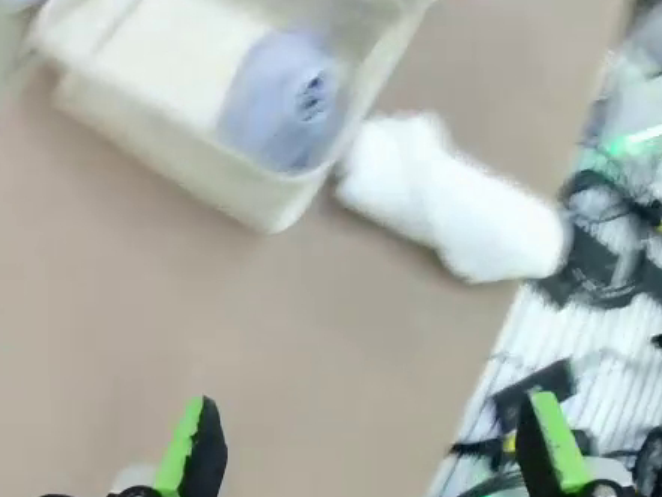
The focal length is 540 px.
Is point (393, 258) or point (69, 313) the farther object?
point (393, 258)

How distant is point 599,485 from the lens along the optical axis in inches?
3.71

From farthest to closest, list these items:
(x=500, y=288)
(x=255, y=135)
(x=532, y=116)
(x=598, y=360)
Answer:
(x=598, y=360), (x=532, y=116), (x=500, y=288), (x=255, y=135)

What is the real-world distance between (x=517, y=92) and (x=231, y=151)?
0.421 m

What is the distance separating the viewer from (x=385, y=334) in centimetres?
54.9

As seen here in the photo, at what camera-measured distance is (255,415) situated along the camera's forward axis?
497mm

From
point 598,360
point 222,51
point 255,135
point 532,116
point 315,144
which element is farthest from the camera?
point 598,360

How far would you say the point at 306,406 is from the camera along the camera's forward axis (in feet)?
1.682

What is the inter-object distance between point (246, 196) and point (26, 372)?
264mm

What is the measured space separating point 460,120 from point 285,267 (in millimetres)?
273

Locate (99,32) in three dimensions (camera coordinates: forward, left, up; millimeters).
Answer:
(490, 237, 220)

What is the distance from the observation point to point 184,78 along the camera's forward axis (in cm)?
52.3

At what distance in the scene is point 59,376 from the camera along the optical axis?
45.0cm

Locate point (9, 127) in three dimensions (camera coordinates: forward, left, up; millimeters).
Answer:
(469, 322, 121)

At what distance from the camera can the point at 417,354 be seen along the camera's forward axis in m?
0.555

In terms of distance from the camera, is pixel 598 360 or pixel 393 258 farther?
pixel 598 360

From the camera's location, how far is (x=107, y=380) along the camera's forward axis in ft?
1.518

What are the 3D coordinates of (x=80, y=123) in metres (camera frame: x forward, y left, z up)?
(0.492, 0.250, 0.124)

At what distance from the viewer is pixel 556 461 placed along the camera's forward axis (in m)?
0.107

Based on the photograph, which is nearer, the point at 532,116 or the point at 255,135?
the point at 255,135

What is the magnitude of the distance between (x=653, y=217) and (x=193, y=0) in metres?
0.811

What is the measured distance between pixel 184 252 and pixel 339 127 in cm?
19.3

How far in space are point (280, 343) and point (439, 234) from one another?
0.187 m
